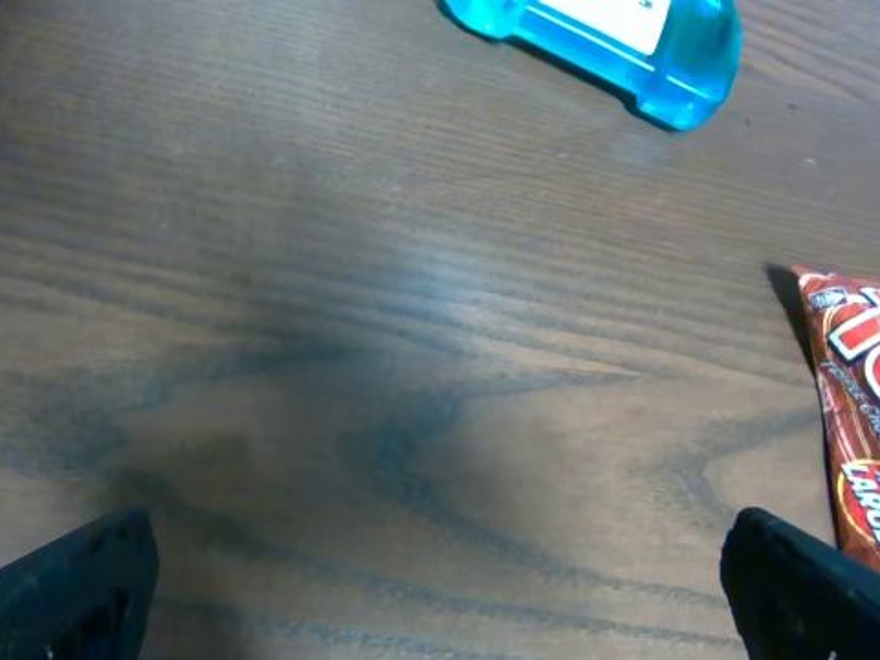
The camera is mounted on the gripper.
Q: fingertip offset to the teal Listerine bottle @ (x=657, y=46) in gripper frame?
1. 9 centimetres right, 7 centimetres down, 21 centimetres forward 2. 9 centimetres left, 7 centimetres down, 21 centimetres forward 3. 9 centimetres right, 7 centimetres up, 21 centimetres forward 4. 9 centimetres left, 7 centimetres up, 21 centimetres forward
3.
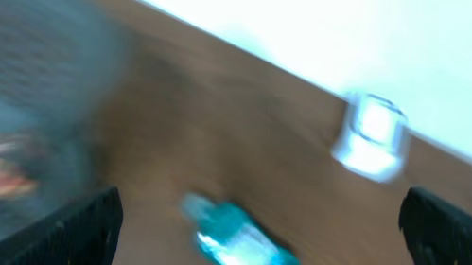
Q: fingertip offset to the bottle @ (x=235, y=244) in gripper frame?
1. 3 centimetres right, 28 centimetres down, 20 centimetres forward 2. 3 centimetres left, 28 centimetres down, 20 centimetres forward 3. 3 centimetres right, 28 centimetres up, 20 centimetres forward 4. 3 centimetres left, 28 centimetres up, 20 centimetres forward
2.
